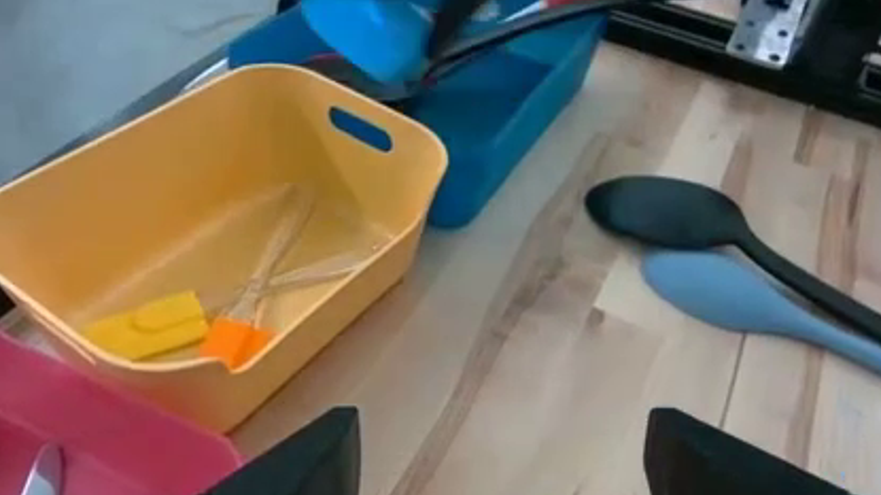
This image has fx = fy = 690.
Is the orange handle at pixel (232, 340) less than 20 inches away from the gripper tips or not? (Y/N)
Y
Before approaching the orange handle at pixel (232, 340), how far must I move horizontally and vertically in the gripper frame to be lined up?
left 4.7 inches, down 3.0 inches
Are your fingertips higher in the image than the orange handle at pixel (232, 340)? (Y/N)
N
